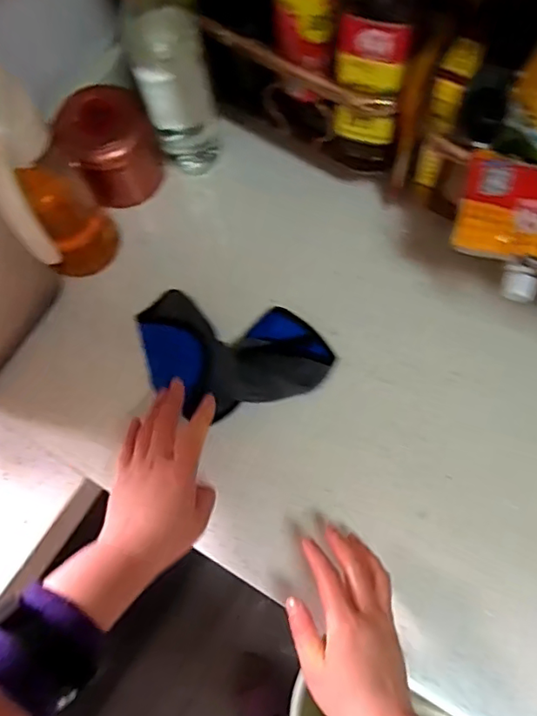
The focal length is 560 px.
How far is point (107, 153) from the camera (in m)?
0.55
